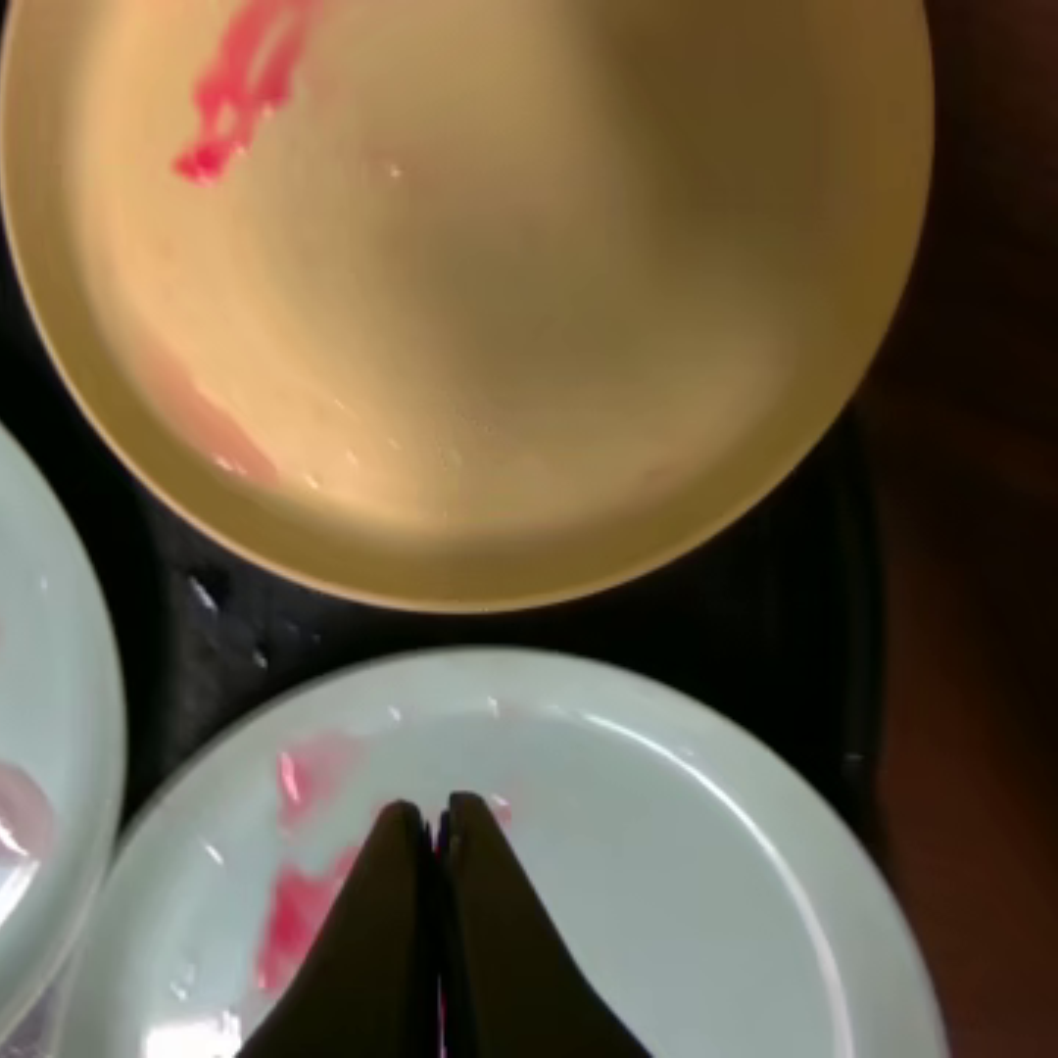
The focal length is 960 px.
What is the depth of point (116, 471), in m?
0.215
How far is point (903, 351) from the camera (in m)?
0.238
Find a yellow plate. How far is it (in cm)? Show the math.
Location: (465, 251)
Edges: (33, 305), (891, 305)
Apparent span = 891 - 33 = 858 px
True span ≈ 17.1 cm
Distance = focal length · true span / apparent span = 960 · 17.1 / 858 = 19.1 cm
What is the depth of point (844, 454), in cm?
23.0
